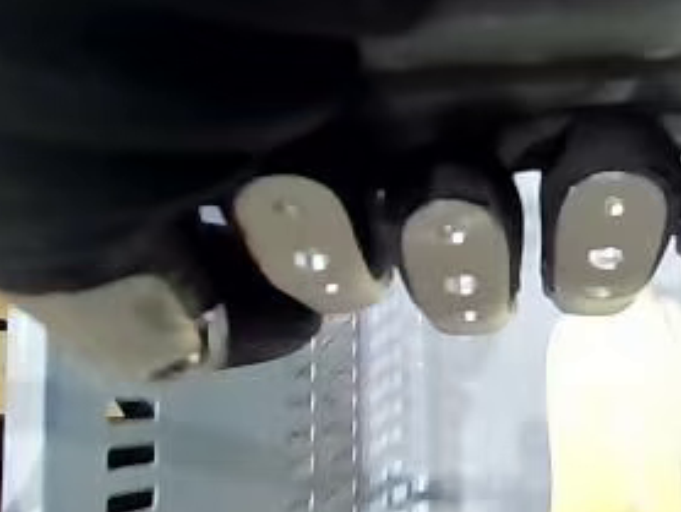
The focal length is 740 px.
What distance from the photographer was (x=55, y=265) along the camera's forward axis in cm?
7.9

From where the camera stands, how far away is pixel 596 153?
3.01 inches

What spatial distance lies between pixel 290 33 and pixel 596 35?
0.030 metres

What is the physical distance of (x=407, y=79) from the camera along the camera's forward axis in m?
0.081

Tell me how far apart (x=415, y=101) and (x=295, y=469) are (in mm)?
259

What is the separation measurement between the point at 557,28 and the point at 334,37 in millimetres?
22

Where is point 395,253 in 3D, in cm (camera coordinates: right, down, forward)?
(0.7, 0.0, 9.0)

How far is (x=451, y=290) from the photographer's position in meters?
0.092

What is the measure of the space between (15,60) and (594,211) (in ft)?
0.180

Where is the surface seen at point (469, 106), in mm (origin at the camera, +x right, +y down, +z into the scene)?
(14, -17, 83)

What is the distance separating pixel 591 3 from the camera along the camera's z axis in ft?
0.233

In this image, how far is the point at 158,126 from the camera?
66 mm

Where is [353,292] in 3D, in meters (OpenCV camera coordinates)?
(0.002, 0.005, 0.097)

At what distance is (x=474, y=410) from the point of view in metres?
0.351

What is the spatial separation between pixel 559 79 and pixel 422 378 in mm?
298

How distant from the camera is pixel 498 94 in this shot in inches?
3.18

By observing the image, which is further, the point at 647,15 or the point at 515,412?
the point at 515,412

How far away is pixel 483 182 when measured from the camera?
0.081 metres

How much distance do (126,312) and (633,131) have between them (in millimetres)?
61
